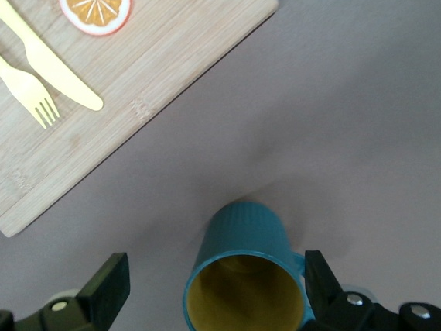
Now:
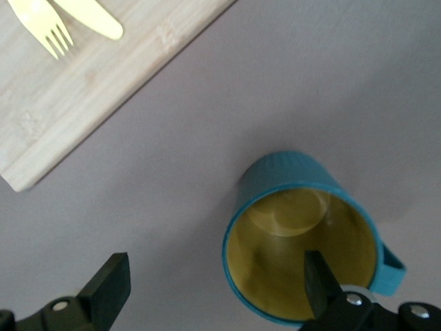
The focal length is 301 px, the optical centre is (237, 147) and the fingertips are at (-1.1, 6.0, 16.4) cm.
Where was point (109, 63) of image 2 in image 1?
[91, 130]
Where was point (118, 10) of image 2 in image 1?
[98, 86]
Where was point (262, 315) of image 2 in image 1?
out of view
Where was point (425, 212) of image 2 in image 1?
[363, 250]
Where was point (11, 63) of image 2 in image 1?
[4, 127]
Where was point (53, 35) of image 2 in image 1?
[42, 106]
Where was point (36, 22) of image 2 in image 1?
[27, 96]
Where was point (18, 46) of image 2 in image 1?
[10, 114]
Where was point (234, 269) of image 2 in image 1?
[192, 308]
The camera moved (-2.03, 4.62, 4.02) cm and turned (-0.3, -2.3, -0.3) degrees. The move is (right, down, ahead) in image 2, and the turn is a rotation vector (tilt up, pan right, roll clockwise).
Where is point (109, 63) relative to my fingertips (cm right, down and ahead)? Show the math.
Match in image 1: (91, 130)
Lens distortion: small
Corrected for the turn = (91, 130) rotated by (0.3, 2.3, 0.3) degrees = (106, 128)
Parallax in y = 128 - 63 = 65 px
Pixels from centre = 128 - 147 = -19 px
Depth = (focal length * move down - pixels from centre * move ahead) / parallax = (301 * 4.62 - (-19) * 4.02) / 65 = (1390.62 - (-76.38)) / 65 = 1467 / 65 = 22.6 cm
Right of the camera = (x - centre x) * depth / focal length = (109 - 237) * 22.6 / 301 = -9.6 cm
Down from the camera = (y - centre y) * depth / focal length = (63 - 147) * 22.6 / 301 = -6.3 cm
Offset = (right, down, depth) - fingertips = (-9.6, -6.3, 22.6) - (-1.1, 6.0, 16.4) = (-8.5, -12.3, 6.2) cm
Between the fingers? no
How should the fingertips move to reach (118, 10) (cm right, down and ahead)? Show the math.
Match in image 1: (98, 86)
Lens distortion: small
Corrected for the turn = (98, 86) rotated by (0.3, 2.3, 0.3) degrees = (113, 85)
Parallax in y = 85 - 10 = 75 px
Pixels from centre = 85 - 147 = -62 px
Depth = (focal length * move down - pixels from centre * move ahead) / parallax = (301 * 4.62 - (-62) * 4.02) / 75 = (1390.62 - (-249.24)) / 75 = 1639.86 / 75 = 21.9 cm
Right of the camera = (x - centre x) * depth / focal length = (118 - 237) * 21.9 / 301 = -8.7 cm
Down from the camera = (y - centre y) * depth / focal length = (10 - 147) * 21.9 / 301 = -10.0 cm
Offset = (right, down, depth) - fingertips = (-8.7, -10.0, 21.9) - (-1.1, 6.0, 16.4) = (-7.6, -16.0, 5.5) cm
Between the fingers? no
